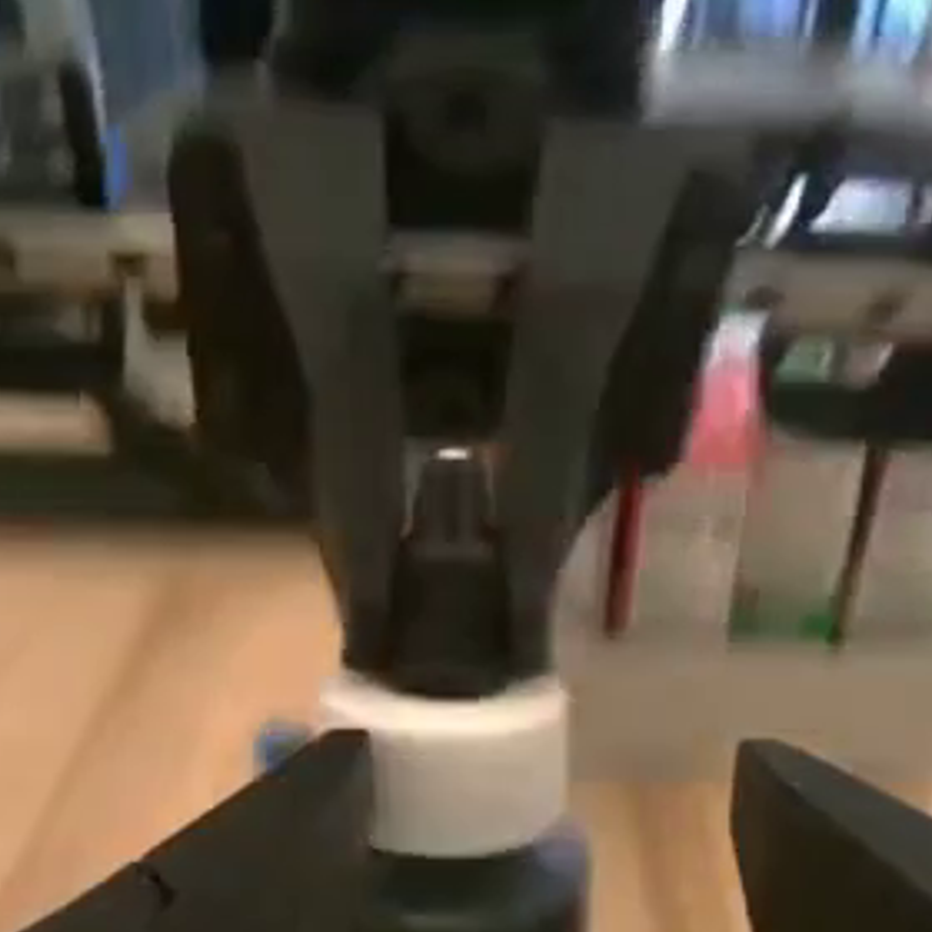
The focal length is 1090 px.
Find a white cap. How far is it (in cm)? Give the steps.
Position in the image: (467, 753)
Opposite edges: (443, 857), (446, 700)
Span in pixels = √((446 - 443)² + (857 - 700)²) = 157 px
Physical span ≈ 1.6 cm
Depth = focal length × physical span / span in pixels = 1090 × 1.6 / 157 = 11.1 cm
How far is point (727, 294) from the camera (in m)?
0.177
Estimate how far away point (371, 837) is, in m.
0.112
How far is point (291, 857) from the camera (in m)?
0.077
